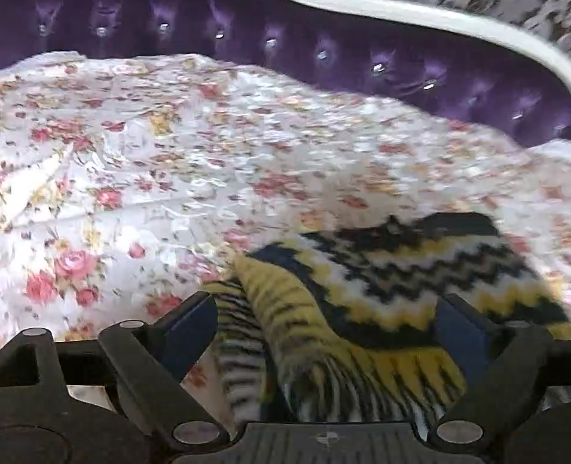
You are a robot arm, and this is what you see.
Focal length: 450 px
[request] Find the difference in distance from the camera, the small knitted garment seen at <392, 291> versus the surface at <165, 347>. (in centimetres) Tell me briefly.
[reply] About 13.7 cm further away.
[request] Give a pixel on a floral bedspread, and its distance along the optical axis in centimetres.
[reply] <123, 171>, 35.2 cm
[request] is the camera less than 20 cm away from the surface at <115, 195>
[reply] no
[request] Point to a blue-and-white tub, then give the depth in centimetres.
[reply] This image doesn't seem to have a blue-and-white tub in it.
